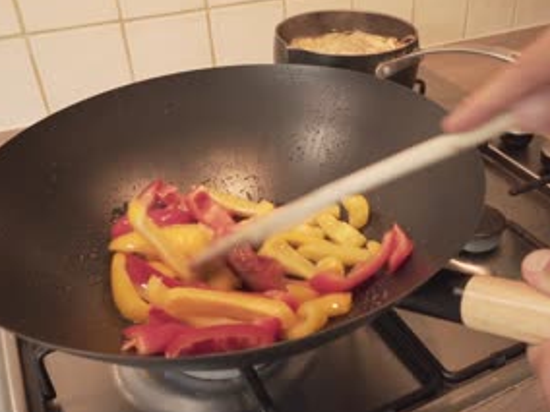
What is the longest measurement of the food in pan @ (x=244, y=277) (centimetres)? 18.6
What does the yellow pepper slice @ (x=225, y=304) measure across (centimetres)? 1.5
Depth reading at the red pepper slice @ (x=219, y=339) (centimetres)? 41.9
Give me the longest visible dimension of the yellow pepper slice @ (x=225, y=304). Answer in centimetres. 7.6
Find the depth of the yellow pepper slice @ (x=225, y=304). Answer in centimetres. 45.4
